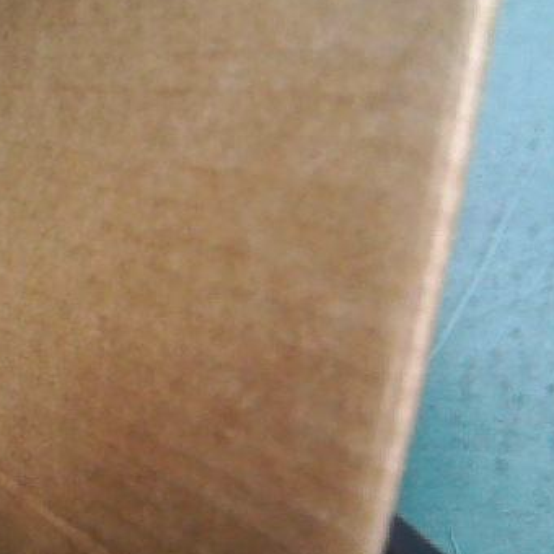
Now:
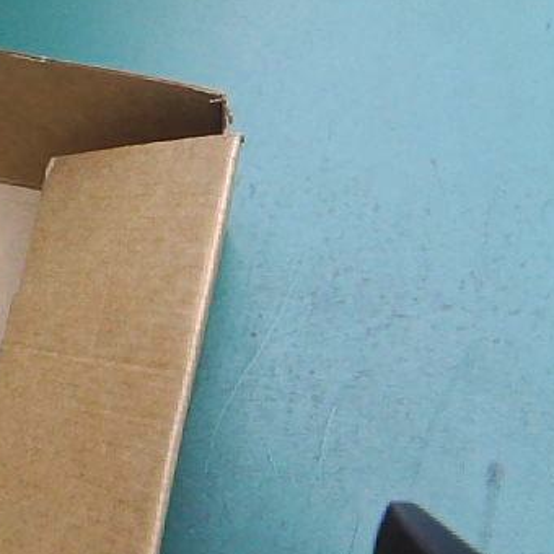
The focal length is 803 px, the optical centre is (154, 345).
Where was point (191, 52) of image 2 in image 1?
out of view
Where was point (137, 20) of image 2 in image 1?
out of view
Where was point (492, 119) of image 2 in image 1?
out of view
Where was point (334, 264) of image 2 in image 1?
out of view
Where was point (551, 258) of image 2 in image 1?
out of view
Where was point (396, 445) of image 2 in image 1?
out of view
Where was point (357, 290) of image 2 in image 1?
out of view
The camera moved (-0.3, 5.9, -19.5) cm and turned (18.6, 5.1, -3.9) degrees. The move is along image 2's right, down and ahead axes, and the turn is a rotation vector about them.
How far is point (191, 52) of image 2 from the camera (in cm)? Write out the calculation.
Match in image 1: out of view, so can't triangulate
Depth: about 40.1 cm
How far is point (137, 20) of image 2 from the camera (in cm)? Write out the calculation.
Match in image 1: out of view, so can't triangulate
Depth: about 40.7 cm
